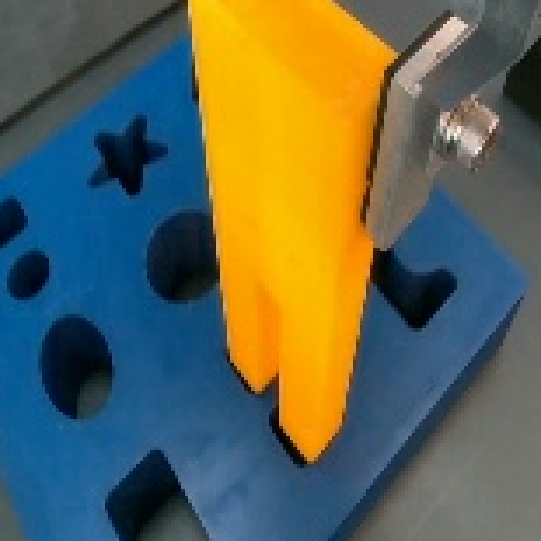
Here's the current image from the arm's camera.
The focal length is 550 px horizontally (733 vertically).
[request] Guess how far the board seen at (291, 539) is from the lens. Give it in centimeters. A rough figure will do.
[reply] That's 22 centimeters.
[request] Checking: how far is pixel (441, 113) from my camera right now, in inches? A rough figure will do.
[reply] Pixel (441, 113) sits about 4 inches away.
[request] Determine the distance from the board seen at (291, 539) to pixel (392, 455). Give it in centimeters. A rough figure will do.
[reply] Straight line: 5 centimeters.
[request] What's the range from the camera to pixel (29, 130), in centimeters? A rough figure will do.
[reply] Its depth is about 39 centimeters.
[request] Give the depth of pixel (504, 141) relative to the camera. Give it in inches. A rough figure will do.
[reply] It's roughly 14 inches from the lens.
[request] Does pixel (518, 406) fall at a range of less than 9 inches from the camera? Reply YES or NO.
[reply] NO
